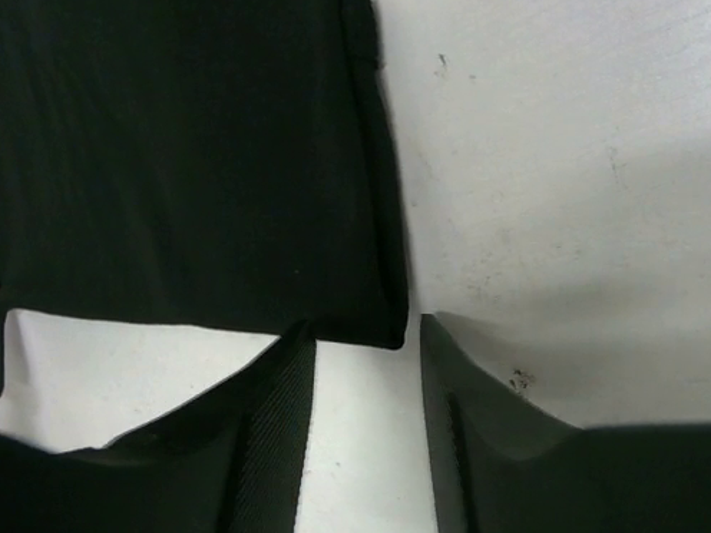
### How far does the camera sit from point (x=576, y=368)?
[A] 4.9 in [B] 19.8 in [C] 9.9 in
A

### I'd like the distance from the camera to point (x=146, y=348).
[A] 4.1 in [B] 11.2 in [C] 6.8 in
B

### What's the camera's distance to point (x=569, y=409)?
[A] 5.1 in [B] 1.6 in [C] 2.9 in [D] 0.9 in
A

